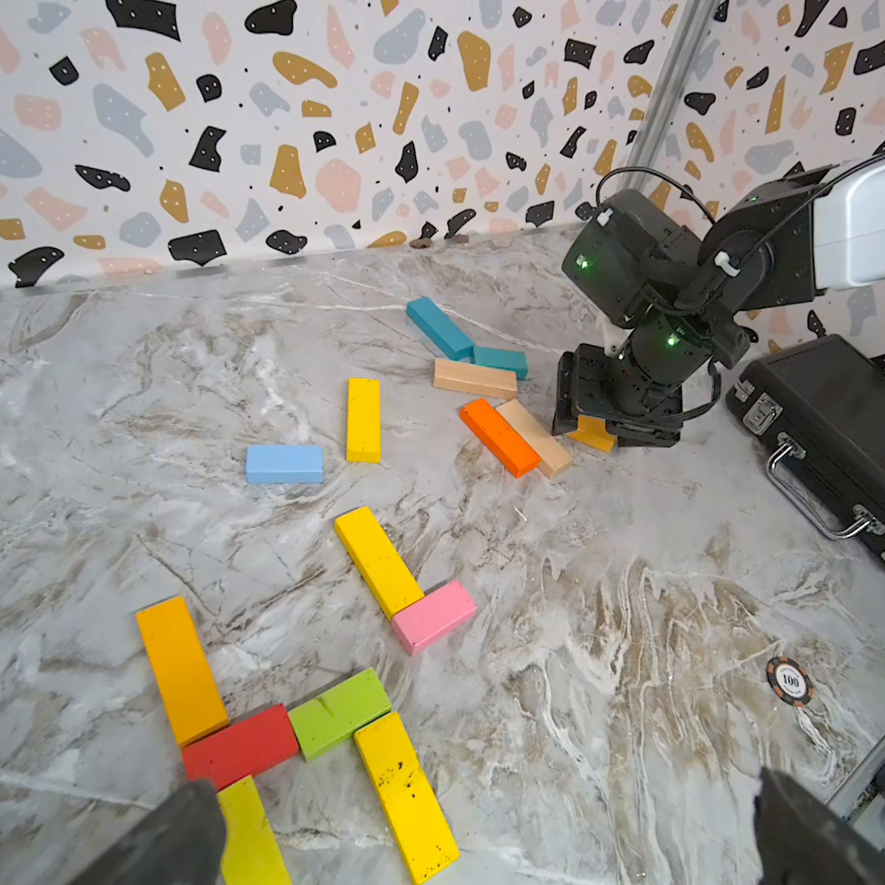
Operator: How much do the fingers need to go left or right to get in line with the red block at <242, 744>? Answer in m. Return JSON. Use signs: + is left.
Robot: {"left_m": 0.146}
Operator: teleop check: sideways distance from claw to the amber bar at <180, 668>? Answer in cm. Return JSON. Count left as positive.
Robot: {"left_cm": 19.2}
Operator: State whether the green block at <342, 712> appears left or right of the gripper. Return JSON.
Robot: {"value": "left"}
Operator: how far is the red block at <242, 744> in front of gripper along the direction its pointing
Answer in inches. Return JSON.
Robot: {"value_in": 6.5}
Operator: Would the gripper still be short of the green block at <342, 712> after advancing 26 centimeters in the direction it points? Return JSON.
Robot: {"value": false}
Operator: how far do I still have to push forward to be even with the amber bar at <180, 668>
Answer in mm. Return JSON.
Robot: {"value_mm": 196}
